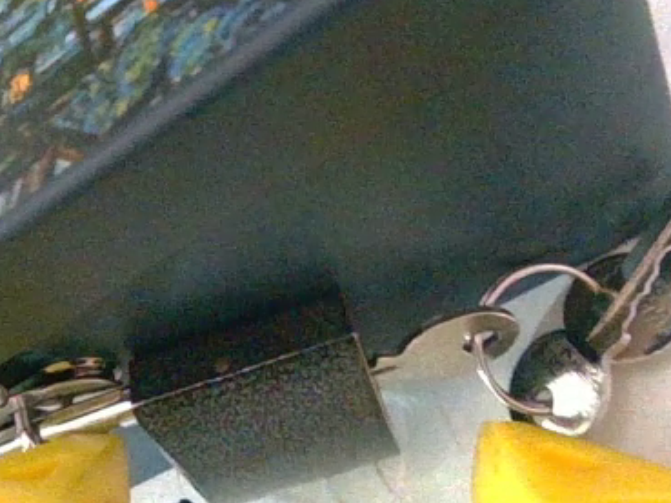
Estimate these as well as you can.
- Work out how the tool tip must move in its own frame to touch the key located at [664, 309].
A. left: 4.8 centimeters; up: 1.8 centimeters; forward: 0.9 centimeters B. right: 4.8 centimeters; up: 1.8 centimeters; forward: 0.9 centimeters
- B. right: 4.8 centimeters; up: 1.8 centimeters; forward: 0.9 centimeters
